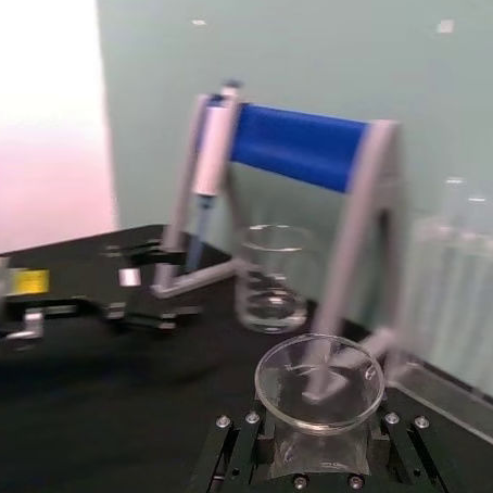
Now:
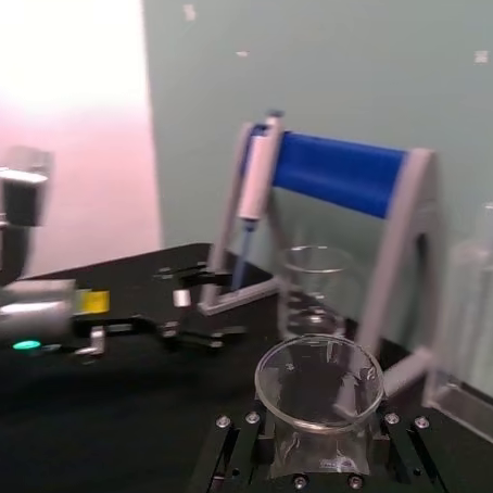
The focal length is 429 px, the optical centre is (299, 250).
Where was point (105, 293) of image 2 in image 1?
[44, 273]
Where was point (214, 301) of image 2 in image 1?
[169, 283]
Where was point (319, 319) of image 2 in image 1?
[280, 301]
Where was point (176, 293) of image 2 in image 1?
[123, 272]
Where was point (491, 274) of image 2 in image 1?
[453, 251]
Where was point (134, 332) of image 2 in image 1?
[76, 314]
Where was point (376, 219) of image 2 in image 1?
[336, 195]
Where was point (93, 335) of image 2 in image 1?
[28, 317]
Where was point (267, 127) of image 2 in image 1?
[224, 98]
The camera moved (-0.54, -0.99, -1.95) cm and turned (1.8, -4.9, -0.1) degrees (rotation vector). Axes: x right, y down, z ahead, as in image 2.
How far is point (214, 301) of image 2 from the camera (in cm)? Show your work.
In image 1: (169, 283)
Lens distortion: small
Without the rotation = (169, 283) rotated by (-1.8, 4.9, 0.1) degrees = (208, 296)
Parallax in x = 208 − 214 = -6 px, too small to triangulate
Depth ≈ 62.4 cm
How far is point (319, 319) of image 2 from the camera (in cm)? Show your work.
In image 1: (280, 301)
Lens distortion: small
Without the rotation = (280, 301) rotated by (-1.8, 4.9, 0.1) degrees = (317, 315)
Parallax in y = 315 − 319 = -4 px, too small to triangulate
Depth ≈ 54.3 cm
